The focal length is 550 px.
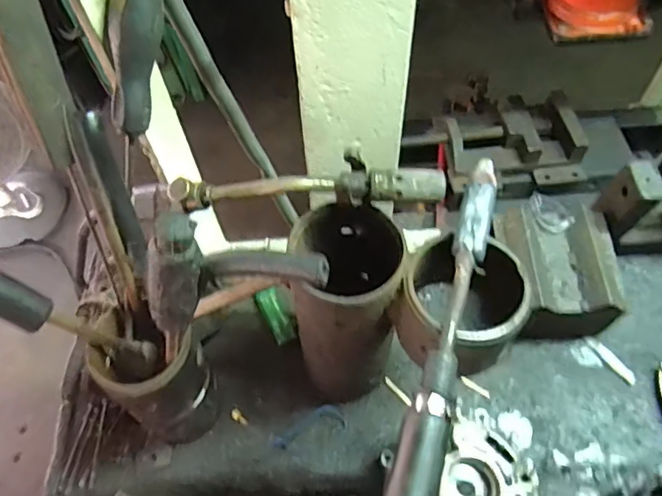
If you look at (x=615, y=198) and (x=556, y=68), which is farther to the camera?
(x=556, y=68)

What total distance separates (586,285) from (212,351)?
0.394 meters

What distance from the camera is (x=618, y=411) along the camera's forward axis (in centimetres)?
55.7

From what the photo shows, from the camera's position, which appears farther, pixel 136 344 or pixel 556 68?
pixel 556 68

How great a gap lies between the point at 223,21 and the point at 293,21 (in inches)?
56.57

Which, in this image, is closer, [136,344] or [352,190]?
[352,190]

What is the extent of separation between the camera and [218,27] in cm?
185.0

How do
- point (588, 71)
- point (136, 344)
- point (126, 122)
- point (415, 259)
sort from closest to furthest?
1. point (126, 122)
2. point (415, 259)
3. point (136, 344)
4. point (588, 71)

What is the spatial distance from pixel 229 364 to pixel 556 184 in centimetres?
59.7

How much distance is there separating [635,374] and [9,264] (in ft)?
6.022

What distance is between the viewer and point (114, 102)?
1.154 feet

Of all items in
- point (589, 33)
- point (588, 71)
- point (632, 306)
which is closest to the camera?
point (632, 306)

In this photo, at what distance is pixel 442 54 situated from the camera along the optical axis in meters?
2.107

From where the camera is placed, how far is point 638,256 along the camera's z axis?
2.103 feet

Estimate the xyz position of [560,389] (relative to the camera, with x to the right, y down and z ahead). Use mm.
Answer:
(238, 147, 570)

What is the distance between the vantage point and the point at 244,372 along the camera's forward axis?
59.0cm

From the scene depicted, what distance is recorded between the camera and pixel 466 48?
2049 millimetres

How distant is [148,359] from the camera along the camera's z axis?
44.5cm

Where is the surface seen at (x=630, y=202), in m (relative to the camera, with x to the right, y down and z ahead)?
(0.296, -0.045, 0.539)

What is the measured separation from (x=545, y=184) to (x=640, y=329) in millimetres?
349

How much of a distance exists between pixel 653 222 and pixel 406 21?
1.180ft

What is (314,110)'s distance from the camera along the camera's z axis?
661mm

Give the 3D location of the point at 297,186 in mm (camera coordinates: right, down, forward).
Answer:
(-25, -47, 407)
